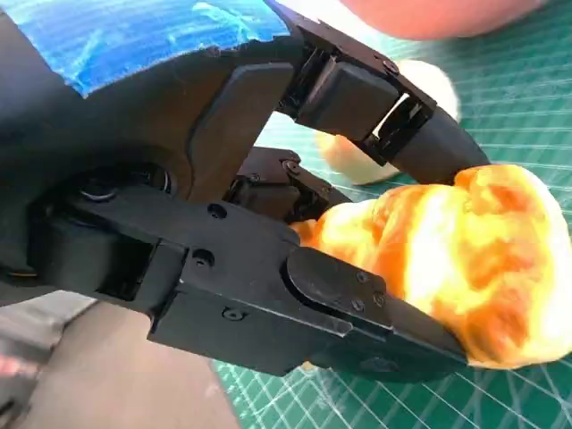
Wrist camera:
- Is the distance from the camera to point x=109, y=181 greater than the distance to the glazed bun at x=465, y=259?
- no
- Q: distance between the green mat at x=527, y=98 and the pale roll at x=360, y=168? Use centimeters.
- 8.3 cm
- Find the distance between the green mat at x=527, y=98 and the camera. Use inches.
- 6.3 in
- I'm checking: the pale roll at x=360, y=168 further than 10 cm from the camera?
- yes
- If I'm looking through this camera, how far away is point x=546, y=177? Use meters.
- 0.131 m
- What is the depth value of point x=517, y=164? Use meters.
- 0.143 m
